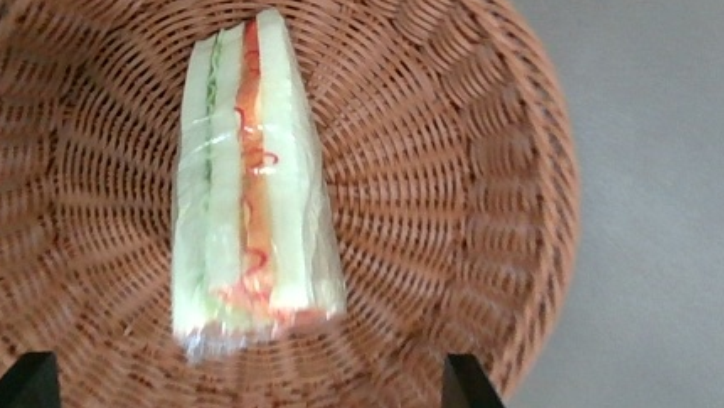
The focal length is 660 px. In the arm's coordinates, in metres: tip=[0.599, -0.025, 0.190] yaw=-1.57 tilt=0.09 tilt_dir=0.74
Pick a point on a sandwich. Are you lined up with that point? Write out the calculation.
Sandwich: at (251, 198)
Where the gripper would land: (276, 293)
Gap right in the image ≈ -0.010 m
Gap up in the image ≈ 0.030 m
Image right, in the arm's axes = (cos(yaw), sin(yaw)) = (cos(-1.57), sin(-1.57)) = (0.001, -1.000)
Image up, in the arm's axes = (-sin(yaw), cos(yaw)) = (1.000, 0.001)
Move = gap right × image right + gap up × image up = -0.010 × (0.001, -1.000) + 0.030 × (1.000, 0.001) = (0.030, 0.010) m
New position = tip + move = (0.599, -0.025) + (0.030, 0.010) = (0.629, -0.015) m
Length of the move = √(0.030² + 0.010²) = 0.032 m
Lined up (within 0.02 m)? 0.032 ≥ 0.02, so no
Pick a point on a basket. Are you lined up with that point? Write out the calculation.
Basket: at (32, 78)
Where the gripper would land: (276, 293)
Gap right in the image ≈ -0.124 m
Gap up in the image ≈ 0.074 m
Image right, in the arm's axes = (cos(yaw), sin(yaw)) = (cos(-1.57), sin(-1.57)) = (0.001, -1.000)
Image up, in the arm's axes = (-sin(yaw), cos(yaw)) = (1.000, 0.001)
Move = gap right × image right + gap up × image up = -0.124 × (0.001, -1.000) + 0.074 × (1.000, 0.001) = (0.074, 0.124) m
New position = tip + move = (0.599, -0.025) + (0.074, 0.124) = (0.673, 0.099) m
Length of the move = √(0.074² + 0.124²) = 0.144 m
Lined up (within 0.02 m)? 0.144 ≥ 0.02, so no
